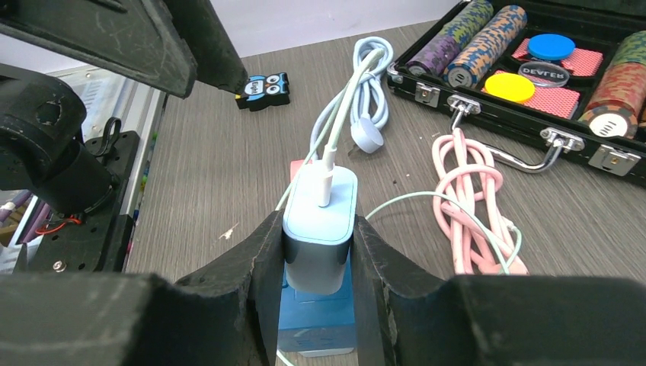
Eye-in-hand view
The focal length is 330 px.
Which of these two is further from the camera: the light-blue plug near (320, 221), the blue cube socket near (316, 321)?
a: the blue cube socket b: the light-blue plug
a: the blue cube socket
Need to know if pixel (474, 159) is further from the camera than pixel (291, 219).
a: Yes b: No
a: Yes
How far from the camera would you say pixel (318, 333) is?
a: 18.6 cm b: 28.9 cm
a: 18.6 cm
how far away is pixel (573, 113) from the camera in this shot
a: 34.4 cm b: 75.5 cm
a: 34.4 cm
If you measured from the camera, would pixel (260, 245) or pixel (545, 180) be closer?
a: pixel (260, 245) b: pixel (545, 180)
a: pixel (260, 245)
